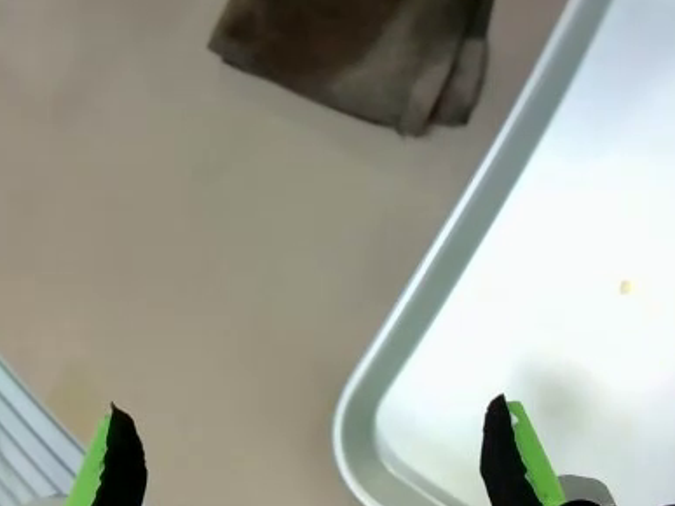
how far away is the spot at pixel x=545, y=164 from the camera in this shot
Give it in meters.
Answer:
0.323 m
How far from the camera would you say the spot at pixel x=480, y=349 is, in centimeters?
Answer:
32.6 cm
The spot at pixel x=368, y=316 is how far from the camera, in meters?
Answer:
0.351 m
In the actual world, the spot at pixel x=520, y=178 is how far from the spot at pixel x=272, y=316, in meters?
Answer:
0.160 m
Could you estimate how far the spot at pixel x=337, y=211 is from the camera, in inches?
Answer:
14.3 in
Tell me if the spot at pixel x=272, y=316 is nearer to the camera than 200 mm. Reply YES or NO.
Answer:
NO
